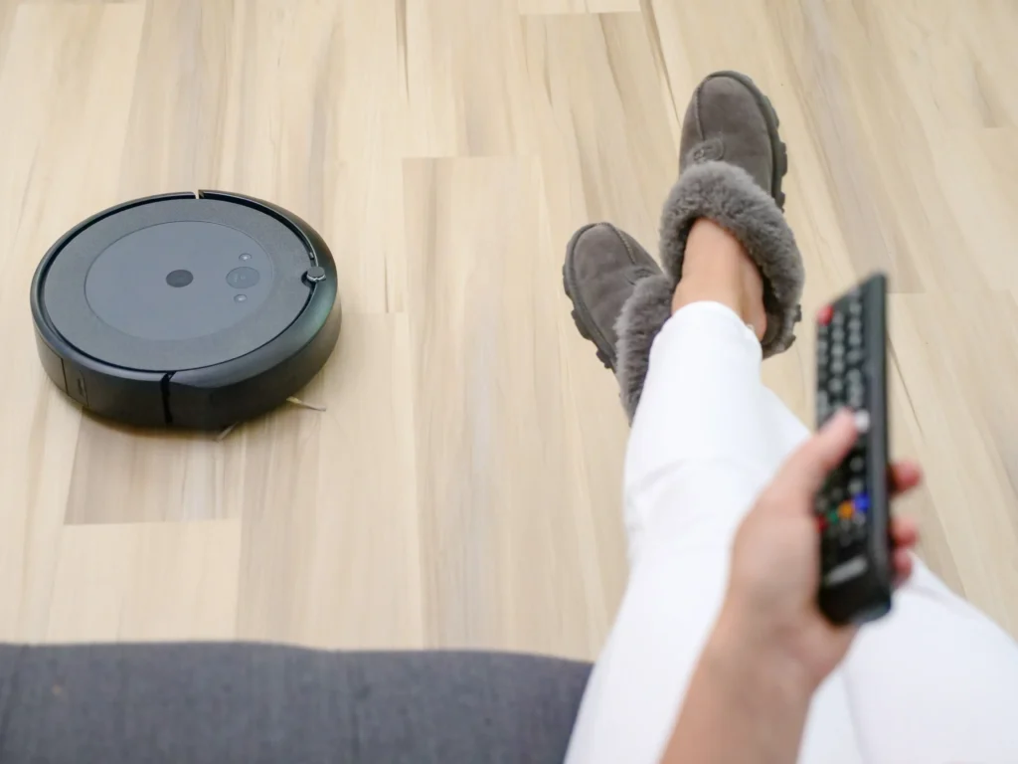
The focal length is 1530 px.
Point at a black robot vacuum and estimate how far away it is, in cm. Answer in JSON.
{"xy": [184, 310], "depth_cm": 160.3}
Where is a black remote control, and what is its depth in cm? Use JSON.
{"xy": [864, 464], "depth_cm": 90.2}
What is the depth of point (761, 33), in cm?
212.5
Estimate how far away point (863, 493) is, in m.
0.893
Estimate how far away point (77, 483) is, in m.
1.561
